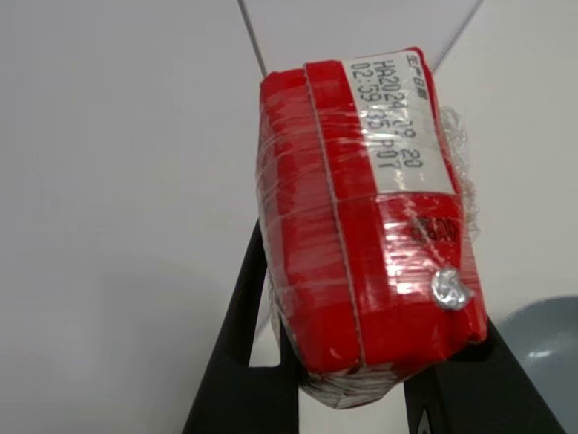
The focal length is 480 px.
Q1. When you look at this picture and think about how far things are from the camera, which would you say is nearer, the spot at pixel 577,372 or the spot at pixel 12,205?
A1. spot at pixel 12,205

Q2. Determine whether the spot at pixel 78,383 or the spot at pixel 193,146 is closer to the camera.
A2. spot at pixel 78,383

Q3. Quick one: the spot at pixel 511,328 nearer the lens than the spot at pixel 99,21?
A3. No

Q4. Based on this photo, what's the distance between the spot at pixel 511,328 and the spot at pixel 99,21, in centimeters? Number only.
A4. 22.7

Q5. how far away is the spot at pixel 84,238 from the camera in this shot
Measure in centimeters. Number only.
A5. 18.9

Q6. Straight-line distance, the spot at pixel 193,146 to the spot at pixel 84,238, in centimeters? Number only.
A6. 6.5

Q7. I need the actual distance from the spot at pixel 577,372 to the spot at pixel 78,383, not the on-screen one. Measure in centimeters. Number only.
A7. 21.6

